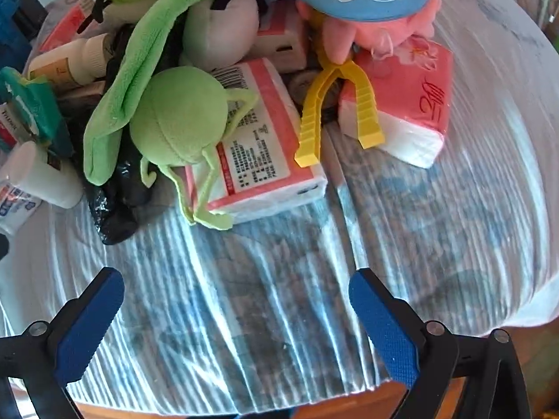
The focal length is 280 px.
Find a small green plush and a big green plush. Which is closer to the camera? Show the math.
Small green plush: pixel (179, 122), depth: about 15.1 cm
Big green plush: pixel (117, 106), depth: about 11.1 cm
Comparison: 11.1 < 15.1
Closer to the camera: big green plush
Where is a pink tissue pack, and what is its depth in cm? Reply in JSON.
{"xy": [411, 82], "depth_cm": 17.1}
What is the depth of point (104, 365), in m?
0.196
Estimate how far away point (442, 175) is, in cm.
19.1
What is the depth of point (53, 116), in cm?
20.1
